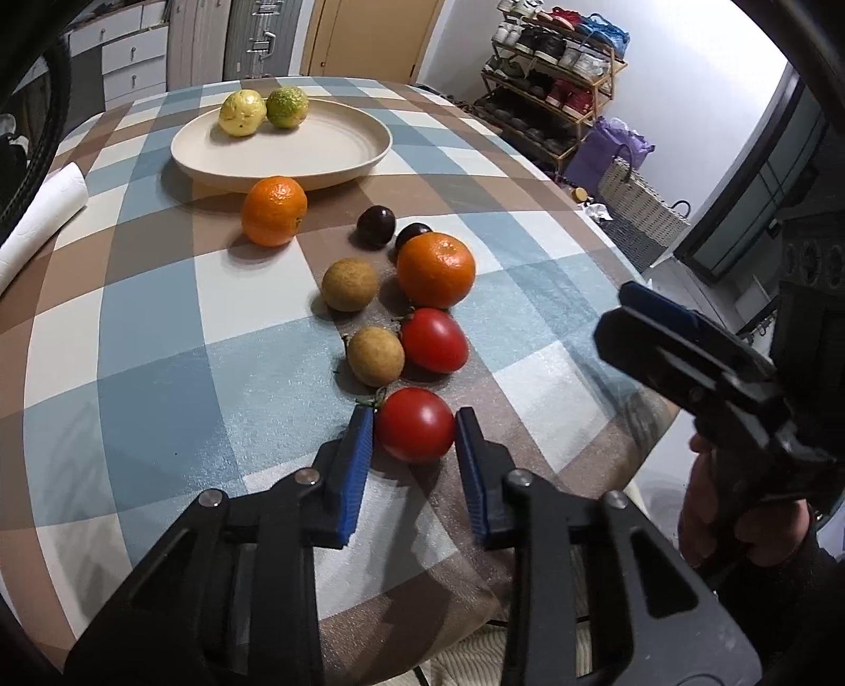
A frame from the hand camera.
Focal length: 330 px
- Looking at this image, is the large red tomato seen at (415,425) too wide for a gripper whose fingers open to 2 inches?
- no
- Please state how far the large red tomato seen at (415,425) has to travel left/right, up/down and forward/back, in directions relative to the camera, to get to the cream plate seen at (338,144). In inches, please.
- left 2.8 inches, up 8.4 inches and forward 6.2 inches
- Down or up: in the picture, where is the large red tomato seen at (415,425) compared with the green fruit seen at (289,101)?
- down
- Okay, so there's the green fruit seen at (289,101). Is the large red tomato seen at (415,425) farther from the camera than that, or closer?
- closer
